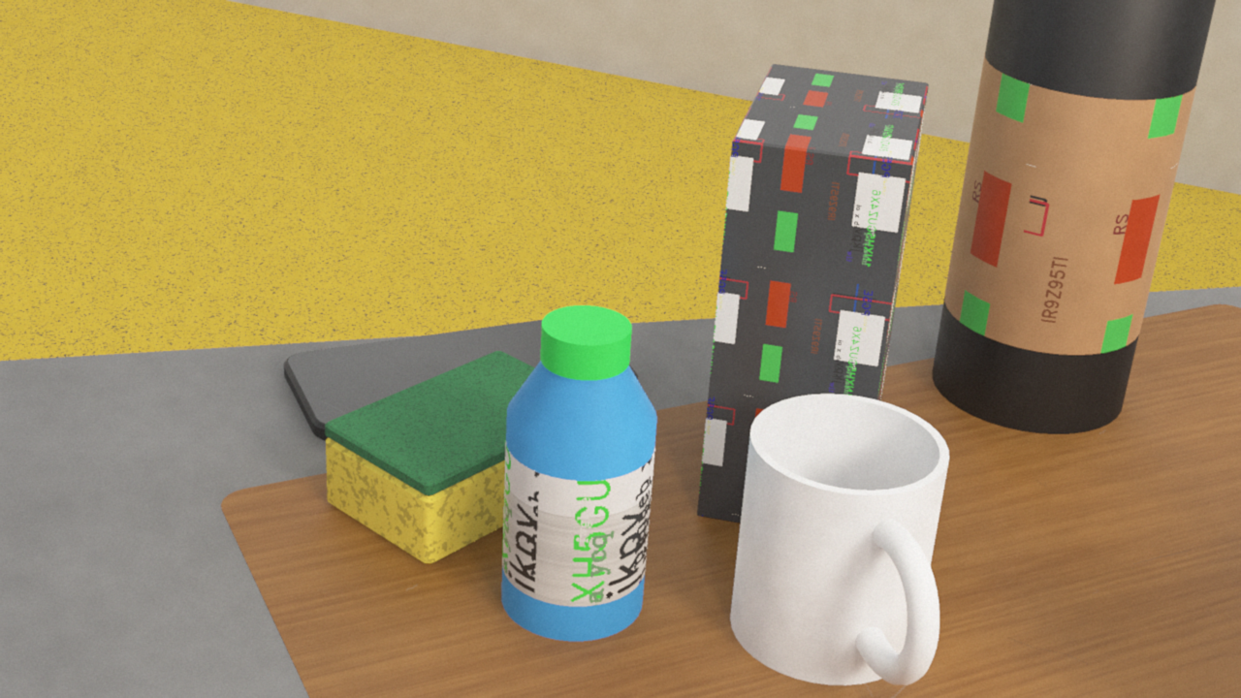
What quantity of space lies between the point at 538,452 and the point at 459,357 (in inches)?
8.09

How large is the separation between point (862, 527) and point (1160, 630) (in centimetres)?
14.4

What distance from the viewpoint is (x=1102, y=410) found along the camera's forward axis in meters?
0.716

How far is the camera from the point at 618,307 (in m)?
2.984

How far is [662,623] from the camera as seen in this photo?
0.573 meters

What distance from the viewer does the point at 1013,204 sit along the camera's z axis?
676 millimetres

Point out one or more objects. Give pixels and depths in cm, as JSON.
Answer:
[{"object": "sponge", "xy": [429, 458], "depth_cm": 59.4}, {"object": "mug", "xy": [840, 541], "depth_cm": 52.2}]

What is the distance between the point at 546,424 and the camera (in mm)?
529

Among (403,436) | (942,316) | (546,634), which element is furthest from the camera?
(942,316)

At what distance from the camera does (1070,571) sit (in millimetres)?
618

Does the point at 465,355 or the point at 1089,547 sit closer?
the point at 1089,547

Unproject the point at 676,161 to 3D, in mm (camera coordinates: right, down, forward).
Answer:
(128, -432, 3692)

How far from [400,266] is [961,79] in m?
1.549

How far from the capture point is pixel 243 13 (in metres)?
4.557

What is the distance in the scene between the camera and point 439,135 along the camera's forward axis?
12.322 feet

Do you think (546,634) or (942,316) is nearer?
(546,634)

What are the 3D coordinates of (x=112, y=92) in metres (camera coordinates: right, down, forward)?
(-1.230, -0.622, 3.889)

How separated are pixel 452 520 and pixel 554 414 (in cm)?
8.8
